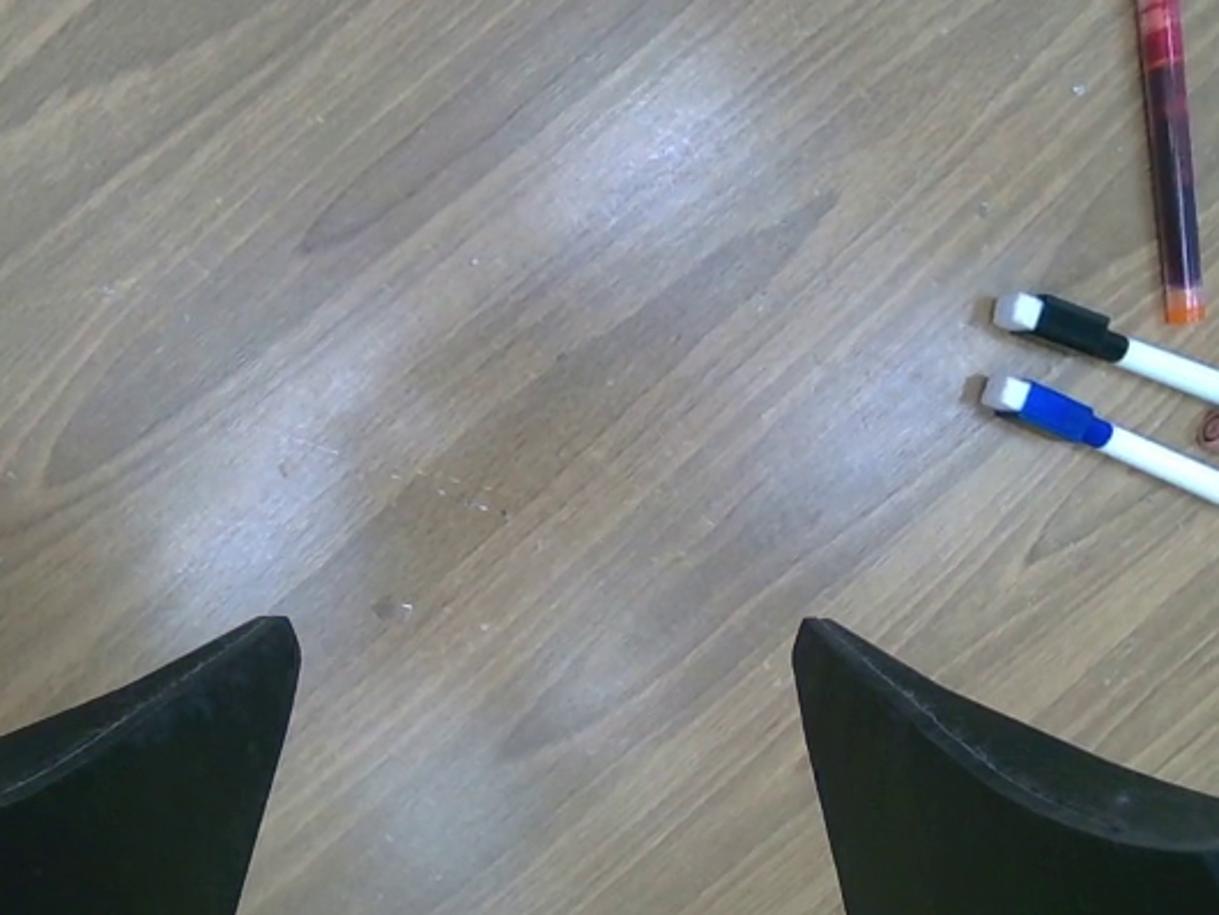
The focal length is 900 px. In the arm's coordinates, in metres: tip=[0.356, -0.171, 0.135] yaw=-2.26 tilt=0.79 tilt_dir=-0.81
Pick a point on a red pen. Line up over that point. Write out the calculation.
Red pen: pixel (1160, 8)
Going straight down, the gripper lands at: (510, 551)
Error right in the picture: about 0.188 m
Error up in the picture: about 0.157 m
Picture right, in the arm's axes = (cos(yaw), sin(yaw)) = (cos(-2.26), sin(-2.26)) = (-0.636, -0.772)
Picture up, in the arm's axes = (-sin(yaw), cos(yaw)) = (0.772, -0.636)
Move = error right * picture right + error up * picture up = 0.188 * (-0.636, -0.772) + 0.157 * (0.772, -0.636) = (0.002, -0.245) m
New position = tip + move = (0.356, -0.171) + (0.002, -0.245) = (0.358, -0.416) m
Length of the move = sqrt(0.002^2 + (-0.245)^2) = 0.245 m
Lined up to begin with (within 0.02 m)? 0.245 >= 0.02, so no
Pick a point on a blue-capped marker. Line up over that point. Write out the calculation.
Blue-capped marker: pixel (1026, 401)
Going straight down, the gripper lands at: (510, 551)
Error right in the picture: about 0.153 m
Error up in the picture: about 0.043 m
Picture right, in the arm's axes = (cos(yaw), sin(yaw)) = (cos(-2.26), sin(-2.26)) = (-0.636, -0.772)
Picture up, in the arm's axes = (-sin(yaw), cos(yaw)) = (0.772, -0.636)
Move = error right * picture right + error up * picture up = 0.153 * (-0.636, -0.772) + 0.043 * (0.772, -0.636) = (-0.064, -0.145) m
New position = tip + move = (0.356, -0.171) + (-0.064, -0.145) = (0.292, -0.316) m
Length of the move = sqrt((-0.064)^2 + (-0.145)^2) = 0.158 m
Lined up to begin with (within 0.02 m)? 0.158 >= 0.02, so no
